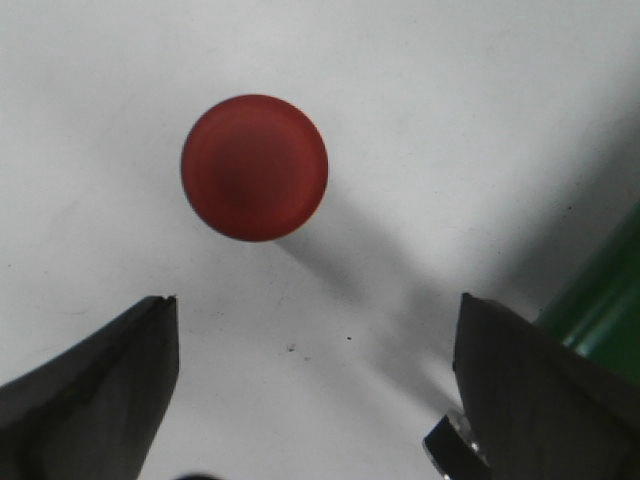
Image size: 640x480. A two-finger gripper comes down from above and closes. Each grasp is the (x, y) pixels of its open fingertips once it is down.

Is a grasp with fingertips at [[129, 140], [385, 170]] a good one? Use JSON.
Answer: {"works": true}

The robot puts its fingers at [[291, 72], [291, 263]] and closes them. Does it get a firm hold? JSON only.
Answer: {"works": true}

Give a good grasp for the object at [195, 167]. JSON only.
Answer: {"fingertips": [[257, 71], [261, 264]]}

